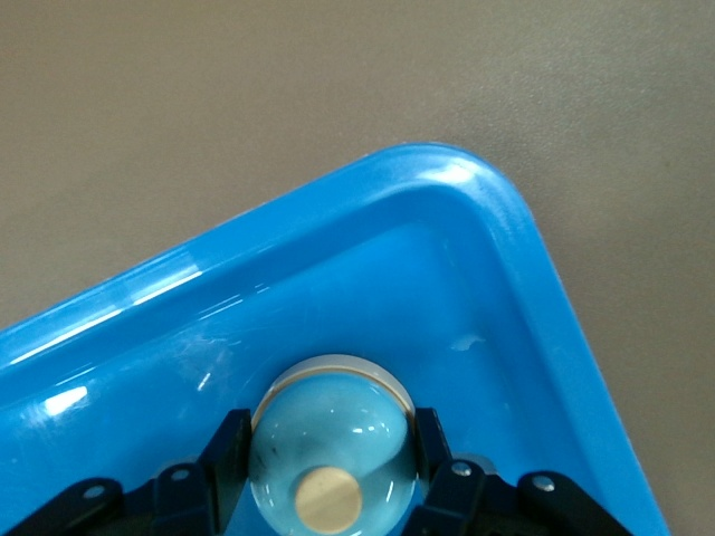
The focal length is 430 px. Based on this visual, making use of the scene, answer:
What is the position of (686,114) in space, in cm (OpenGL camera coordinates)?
(11.9, 5.6, -15.6)

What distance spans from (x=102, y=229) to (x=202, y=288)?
6.2 cm

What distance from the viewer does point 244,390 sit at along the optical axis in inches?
6.70

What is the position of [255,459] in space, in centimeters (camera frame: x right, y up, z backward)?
(-3.4, -6.1, -13.8)

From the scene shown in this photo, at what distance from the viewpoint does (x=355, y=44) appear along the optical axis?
161 mm

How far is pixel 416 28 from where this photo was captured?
15.9cm

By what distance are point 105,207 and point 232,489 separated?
0.118m

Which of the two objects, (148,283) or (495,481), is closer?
(495,481)

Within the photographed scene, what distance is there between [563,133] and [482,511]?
0.131m

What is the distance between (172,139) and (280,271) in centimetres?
6.8

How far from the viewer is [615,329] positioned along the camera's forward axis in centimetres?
16.2

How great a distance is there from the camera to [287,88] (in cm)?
16.3

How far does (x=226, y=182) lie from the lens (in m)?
0.167

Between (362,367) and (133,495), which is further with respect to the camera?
(362,367)

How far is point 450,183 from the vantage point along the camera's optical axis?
0.129 m

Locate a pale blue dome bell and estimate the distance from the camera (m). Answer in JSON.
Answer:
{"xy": [331, 441], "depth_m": 0.130}

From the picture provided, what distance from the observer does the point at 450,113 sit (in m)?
0.160

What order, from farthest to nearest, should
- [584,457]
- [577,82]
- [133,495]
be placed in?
[577,82] > [584,457] > [133,495]
